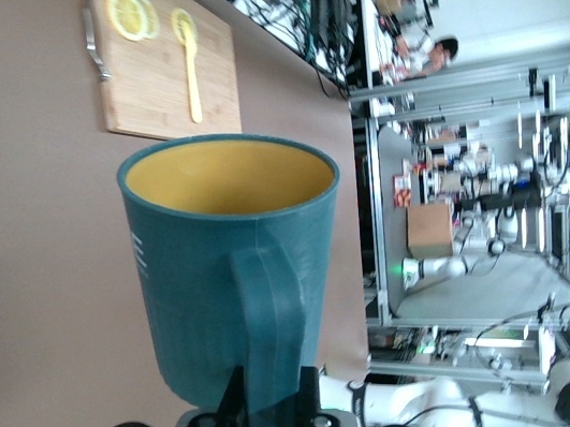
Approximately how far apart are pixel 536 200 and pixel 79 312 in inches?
35.49

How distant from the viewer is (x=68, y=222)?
1.569 ft

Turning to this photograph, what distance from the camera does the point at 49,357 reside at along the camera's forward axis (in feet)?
1.453

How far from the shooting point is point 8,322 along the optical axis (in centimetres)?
40.6

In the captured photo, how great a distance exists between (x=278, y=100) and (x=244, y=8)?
23.1 cm

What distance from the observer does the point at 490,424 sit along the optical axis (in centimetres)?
93.8

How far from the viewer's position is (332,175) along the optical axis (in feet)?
0.528

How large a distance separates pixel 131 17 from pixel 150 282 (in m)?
0.539

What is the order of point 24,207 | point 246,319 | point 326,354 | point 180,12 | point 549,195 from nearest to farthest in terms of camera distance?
point 246,319, point 24,207, point 180,12, point 549,195, point 326,354

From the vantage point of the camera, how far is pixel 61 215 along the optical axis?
472mm

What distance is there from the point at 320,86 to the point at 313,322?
4.406 ft

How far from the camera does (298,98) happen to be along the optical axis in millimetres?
1215

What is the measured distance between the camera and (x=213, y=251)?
128 millimetres

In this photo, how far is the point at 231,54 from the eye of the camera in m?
0.828

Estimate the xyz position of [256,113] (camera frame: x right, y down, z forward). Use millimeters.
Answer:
(-64, -225, 951)

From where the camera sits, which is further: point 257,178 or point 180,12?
point 180,12

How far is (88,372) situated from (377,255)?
2.123m

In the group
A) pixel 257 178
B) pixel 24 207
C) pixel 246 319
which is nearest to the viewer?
pixel 246 319

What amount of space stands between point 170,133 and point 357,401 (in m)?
0.865

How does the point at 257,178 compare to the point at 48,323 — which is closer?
the point at 257,178

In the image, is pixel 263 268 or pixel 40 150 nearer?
pixel 263 268

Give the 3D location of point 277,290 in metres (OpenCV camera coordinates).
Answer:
(-0.002, 0.022, 0.117)

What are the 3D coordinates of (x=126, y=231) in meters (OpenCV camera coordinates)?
(-0.211, 0.024, 0.559)
